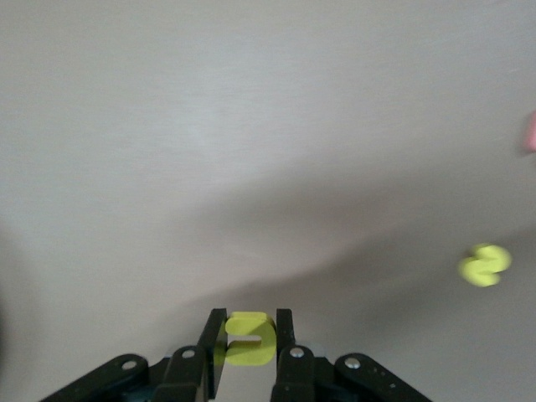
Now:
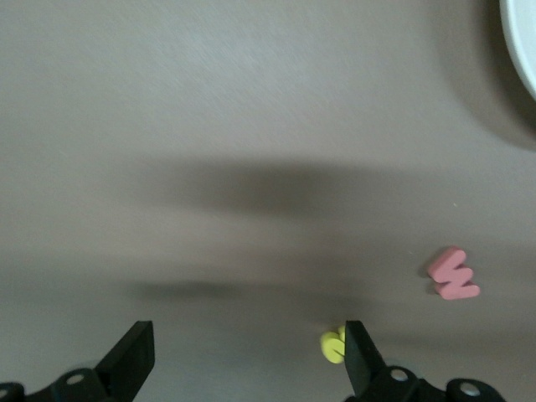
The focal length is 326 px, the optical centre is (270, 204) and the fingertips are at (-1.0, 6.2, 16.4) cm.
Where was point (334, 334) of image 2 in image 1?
[468, 258]
